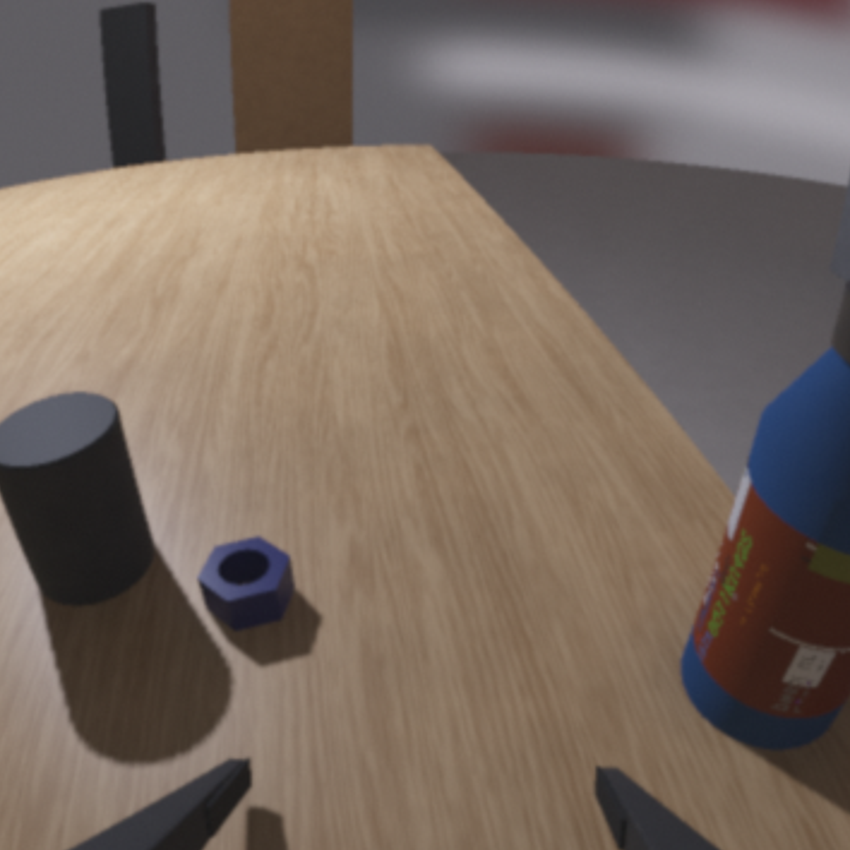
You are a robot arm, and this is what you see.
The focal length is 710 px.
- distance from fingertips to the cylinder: 12.5 centimetres
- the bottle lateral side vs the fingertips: right
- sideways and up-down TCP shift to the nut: 6.1 centimetres to the left / 4.4 centimetres up
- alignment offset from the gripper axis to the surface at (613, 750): 4.9 centimetres to the right / 0.1 centimetres up
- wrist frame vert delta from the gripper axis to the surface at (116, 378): 12.8 centimetres up
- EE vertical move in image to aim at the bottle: up
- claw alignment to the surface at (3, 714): 12.3 centimetres to the left / 0.4 centimetres up
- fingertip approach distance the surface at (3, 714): 1.1 centimetres
